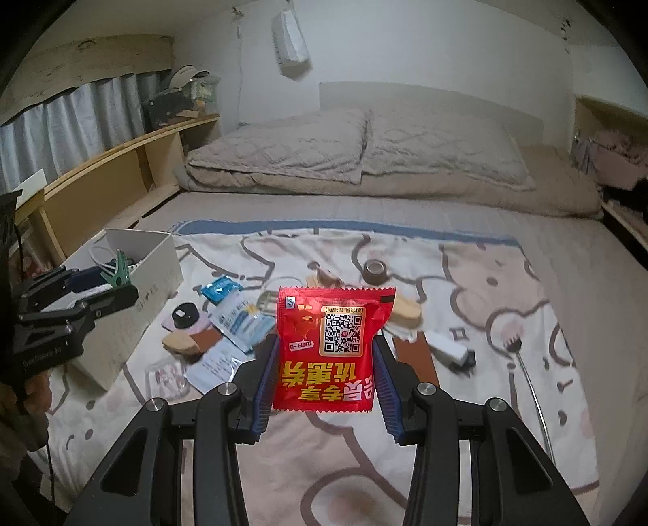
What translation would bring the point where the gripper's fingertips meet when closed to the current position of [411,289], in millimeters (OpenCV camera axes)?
(157, -13, 312)

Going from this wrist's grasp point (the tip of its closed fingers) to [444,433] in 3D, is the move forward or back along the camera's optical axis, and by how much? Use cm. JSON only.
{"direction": "back", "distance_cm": 7.4}

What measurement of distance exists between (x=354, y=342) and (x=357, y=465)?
0.207 m

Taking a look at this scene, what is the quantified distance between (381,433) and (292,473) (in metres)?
0.111

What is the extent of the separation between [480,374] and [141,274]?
576mm

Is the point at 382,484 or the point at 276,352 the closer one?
the point at 276,352

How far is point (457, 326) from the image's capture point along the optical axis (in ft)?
1.200

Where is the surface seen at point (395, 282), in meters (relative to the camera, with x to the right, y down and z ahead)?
(0.132, 0.011, 0.461)

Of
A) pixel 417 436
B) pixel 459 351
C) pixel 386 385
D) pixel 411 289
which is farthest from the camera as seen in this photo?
pixel 411 289

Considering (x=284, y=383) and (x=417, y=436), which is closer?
(x=417, y=436)

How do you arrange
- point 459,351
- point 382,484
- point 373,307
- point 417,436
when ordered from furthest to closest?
point 459,351, point 382,484, point 373,307, point 417,436

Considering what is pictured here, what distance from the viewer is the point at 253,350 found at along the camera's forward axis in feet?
1.115

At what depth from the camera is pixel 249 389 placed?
7.7 cm

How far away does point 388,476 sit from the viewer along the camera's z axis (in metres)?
0.207

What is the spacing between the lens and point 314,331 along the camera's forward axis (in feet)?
0.380

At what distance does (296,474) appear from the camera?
0.666 feet

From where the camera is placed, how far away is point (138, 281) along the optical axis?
35.2cm

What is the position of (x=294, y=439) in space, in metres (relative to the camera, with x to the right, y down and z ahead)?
(-0.035, 0.183, 0.238)

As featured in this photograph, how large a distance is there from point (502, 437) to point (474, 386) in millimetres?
297

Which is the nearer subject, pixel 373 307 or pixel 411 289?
pixel 373 307

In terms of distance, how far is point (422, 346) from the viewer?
317 mm

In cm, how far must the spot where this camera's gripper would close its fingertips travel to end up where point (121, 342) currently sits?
38.5

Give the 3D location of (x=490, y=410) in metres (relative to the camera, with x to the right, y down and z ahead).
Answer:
(0.055, 0.044, 0.061)

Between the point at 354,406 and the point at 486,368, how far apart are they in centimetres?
30.5

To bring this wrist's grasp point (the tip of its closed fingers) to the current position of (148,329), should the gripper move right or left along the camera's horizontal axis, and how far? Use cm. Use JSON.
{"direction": "left", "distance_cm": 32.5}

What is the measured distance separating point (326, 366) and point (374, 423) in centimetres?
20.3

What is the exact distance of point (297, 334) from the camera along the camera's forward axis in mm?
116
